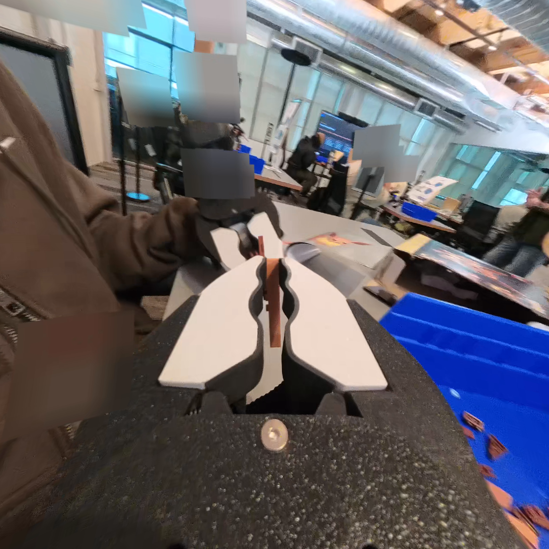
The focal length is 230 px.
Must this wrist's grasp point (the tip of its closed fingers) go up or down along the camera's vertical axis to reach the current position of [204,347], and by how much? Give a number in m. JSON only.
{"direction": "down", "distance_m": 0.032}

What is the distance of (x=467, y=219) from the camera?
11.024 feet

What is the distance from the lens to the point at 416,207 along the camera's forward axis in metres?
2.310

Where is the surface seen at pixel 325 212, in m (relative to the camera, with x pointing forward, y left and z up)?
(2.667, -0.591, 0.723)

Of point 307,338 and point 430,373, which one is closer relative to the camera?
point 307,338

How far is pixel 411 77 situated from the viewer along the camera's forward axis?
14.454ft

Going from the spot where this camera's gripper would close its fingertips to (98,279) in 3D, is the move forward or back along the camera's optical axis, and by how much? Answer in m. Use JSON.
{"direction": "forward", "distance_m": 0.111}

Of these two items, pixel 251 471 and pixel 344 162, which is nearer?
pixel 251 471

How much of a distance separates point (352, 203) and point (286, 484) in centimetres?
262.6

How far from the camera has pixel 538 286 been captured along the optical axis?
1.668 feet

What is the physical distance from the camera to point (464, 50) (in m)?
4.194

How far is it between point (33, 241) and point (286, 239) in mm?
413

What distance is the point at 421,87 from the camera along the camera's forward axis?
4.588 meters

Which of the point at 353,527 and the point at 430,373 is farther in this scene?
the point at 430,373

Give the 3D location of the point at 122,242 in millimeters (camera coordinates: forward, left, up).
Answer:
(329, 217, 45)

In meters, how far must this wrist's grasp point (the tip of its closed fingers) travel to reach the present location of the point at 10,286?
0.209

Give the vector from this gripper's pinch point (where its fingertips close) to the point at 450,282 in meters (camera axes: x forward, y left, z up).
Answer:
(0.395, -0.413, -0.026)

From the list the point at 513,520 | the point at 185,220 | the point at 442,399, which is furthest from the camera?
the point at 185,220

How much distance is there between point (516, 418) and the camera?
10.34 inches

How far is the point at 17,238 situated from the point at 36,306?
0.060 meters

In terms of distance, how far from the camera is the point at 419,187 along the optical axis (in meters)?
2.779

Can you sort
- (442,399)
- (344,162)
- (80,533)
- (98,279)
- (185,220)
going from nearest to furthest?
(80,533) < (442,399) < (98,279) < (185,220) < (344,162)

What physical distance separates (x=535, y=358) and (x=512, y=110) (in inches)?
278.40

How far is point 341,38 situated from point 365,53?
509 mm

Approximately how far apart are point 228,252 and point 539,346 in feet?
1.138

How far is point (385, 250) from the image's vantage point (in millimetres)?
416

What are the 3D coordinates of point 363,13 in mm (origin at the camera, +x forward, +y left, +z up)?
(3418, -1322, 3880)
